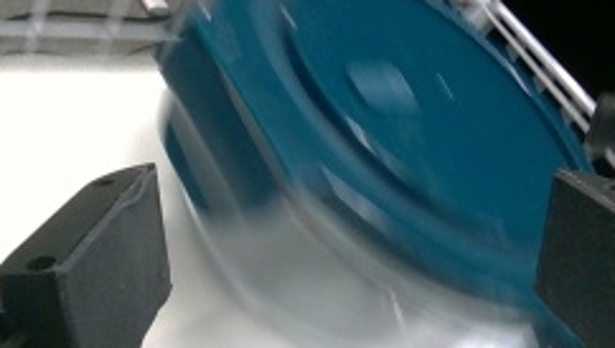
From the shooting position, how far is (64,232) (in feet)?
0.265

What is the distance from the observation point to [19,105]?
0.414 m

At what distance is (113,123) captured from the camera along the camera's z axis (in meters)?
0.455

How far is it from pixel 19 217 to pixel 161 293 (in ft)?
0.957

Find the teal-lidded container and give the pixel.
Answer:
(377, 128)

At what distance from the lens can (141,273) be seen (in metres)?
0.095

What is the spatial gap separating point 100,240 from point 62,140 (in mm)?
368

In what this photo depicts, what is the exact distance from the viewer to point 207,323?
36.9 cm

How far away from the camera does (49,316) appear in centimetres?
7.2

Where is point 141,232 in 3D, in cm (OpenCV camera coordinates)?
(-2.9, 1.0, 9.6)

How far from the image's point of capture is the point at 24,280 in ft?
0.232

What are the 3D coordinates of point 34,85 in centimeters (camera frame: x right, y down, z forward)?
(-21.1, -6.8, 43.6)

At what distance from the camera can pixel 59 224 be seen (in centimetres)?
8.4
